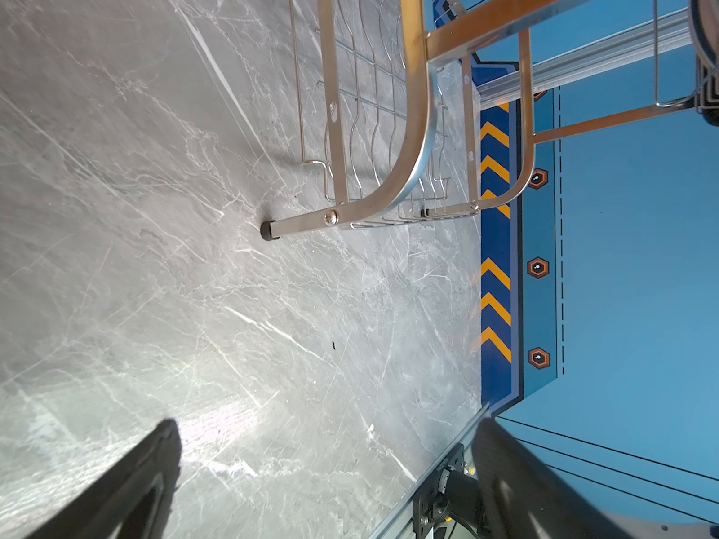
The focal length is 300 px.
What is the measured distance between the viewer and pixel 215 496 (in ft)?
0.711

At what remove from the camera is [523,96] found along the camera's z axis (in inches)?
15.55

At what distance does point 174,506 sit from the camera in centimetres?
19.3

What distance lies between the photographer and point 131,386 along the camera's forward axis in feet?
0.565

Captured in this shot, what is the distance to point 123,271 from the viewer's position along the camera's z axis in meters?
0.168

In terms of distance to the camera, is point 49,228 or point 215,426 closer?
point 49,228

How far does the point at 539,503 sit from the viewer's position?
2.93 inches

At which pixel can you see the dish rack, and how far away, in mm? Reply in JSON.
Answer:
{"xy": [418, 117], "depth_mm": 156}

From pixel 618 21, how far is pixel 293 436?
0.872 m

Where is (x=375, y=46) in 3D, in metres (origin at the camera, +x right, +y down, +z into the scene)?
(0.018, -0.268, 0.388)

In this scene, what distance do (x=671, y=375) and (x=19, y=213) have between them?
0.932 metres

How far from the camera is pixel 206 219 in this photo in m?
0.209

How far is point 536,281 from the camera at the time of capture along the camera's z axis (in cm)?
75.5

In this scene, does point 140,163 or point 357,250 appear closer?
point 140,163

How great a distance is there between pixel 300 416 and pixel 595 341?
69.0 cm

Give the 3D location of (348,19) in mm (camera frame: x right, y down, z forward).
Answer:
(-15, -268, 342)

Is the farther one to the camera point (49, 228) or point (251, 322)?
point (251, 322)

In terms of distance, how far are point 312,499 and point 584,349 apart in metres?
0.670
